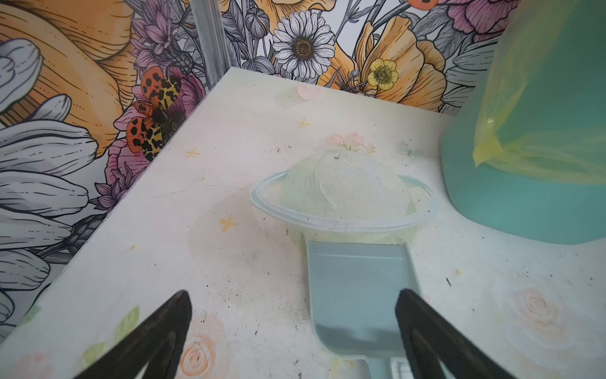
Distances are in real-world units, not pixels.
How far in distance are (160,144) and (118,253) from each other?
8.24 inches

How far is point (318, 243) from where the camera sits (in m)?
0.274

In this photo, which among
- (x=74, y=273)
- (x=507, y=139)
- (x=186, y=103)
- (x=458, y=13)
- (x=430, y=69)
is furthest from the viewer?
(x=186, y=103)

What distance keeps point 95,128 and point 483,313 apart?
0.519 meters

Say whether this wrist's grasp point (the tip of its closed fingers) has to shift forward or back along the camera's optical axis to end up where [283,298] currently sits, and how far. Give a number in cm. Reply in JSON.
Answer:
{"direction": "forward", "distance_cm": 14.3}

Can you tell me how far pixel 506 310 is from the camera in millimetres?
243

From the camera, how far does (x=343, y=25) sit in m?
0.388

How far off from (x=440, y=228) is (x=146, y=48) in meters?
0.498

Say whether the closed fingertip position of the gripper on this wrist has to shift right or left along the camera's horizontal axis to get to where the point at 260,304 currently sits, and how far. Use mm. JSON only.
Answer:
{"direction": "left", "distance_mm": 38}

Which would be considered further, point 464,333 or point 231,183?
point 231,183

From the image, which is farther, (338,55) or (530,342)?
(338,55)

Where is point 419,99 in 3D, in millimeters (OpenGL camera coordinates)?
(260, 163, -445)

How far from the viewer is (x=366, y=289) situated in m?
0.247

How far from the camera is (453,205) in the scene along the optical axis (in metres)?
0.314

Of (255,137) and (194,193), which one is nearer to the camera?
(194,193)

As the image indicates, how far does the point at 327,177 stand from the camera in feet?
1.088

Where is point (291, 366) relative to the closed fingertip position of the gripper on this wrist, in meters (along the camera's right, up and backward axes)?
(-0.003, -0.115, -0.112)

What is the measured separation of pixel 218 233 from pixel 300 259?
10.9 centimetres

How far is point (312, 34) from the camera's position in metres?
0.413

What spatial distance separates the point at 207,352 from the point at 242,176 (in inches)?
7.91

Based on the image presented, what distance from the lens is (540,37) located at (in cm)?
18.3

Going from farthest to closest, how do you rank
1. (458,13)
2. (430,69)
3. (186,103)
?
1. (186,103)
2. (430,69)
3. (458,13)

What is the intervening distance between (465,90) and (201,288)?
0.541m

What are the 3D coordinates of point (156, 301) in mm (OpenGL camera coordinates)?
(-150, -119, -229)

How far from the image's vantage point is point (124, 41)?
29.1 cm

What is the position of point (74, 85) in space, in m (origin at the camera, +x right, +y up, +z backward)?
(-0.257, 0.106, -0.247)

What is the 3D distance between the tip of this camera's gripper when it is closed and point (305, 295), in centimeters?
16.1
